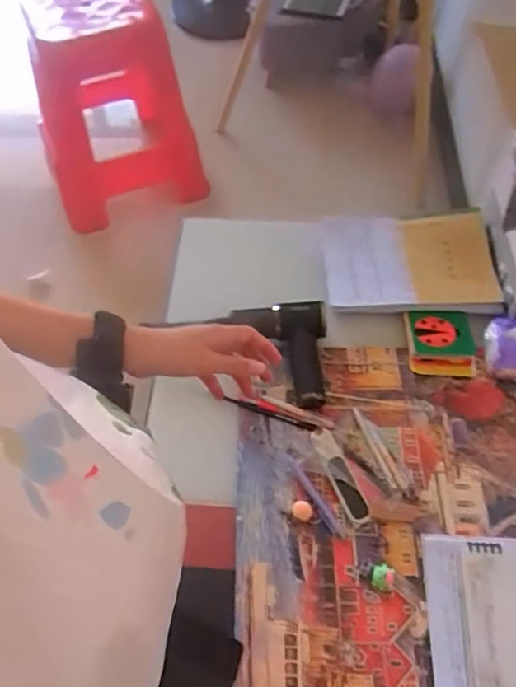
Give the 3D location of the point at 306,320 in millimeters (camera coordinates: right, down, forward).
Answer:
(79, -38, 978)

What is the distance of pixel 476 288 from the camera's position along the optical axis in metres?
1.04

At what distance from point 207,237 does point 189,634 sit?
72.1 cm

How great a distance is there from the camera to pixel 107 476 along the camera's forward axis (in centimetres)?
25.9

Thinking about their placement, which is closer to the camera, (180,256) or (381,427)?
(381,427)

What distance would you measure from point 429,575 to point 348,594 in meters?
0.11

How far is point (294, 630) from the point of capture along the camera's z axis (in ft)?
2.45

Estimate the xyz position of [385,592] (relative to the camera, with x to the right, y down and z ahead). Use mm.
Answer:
(169, 330, 772)

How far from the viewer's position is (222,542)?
812 mm

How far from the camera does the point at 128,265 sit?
5.641ft

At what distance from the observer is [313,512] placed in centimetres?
82.8

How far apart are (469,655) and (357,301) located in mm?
585

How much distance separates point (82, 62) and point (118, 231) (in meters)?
0.42

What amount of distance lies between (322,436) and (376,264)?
338mm

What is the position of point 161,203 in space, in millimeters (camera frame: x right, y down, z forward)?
(-260, -379, 1609)

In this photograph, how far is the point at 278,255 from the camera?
112.5 centimetres

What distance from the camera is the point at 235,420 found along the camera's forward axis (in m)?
0.91

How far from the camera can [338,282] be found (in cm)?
108.1

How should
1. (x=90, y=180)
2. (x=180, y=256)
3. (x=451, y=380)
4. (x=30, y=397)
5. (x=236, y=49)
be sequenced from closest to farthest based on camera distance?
1. (x=30, y=397)
2. (x=451, y=380)
3. (x=180, y=256)
4. (x=90, y=180)
5. (x=236, y=49)

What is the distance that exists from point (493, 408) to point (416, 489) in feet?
0.64

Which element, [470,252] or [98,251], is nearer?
[470,252]

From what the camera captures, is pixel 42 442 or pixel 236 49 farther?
pixel 236 49

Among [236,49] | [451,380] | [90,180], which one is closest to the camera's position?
[451,380]
